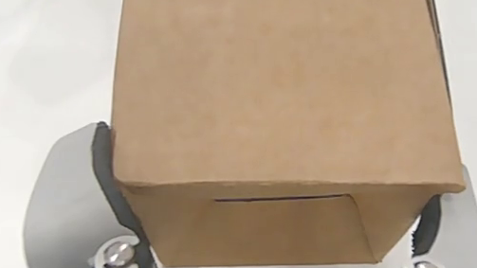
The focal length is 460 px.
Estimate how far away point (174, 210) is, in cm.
11.2
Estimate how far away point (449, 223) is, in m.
0.100
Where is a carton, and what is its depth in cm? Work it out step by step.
Location: (281, 76)
Opposite edges: (112, 98), (449, 90)
Apparent size = √((449 − 112)² + (98 − 90)²) = 337 px
Physical size ≈ 8.3 cm
Depth = focal length × physical size / apparent size = 460 × 8.3 / 337 = 11.3 cm
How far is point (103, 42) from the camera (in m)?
0.212
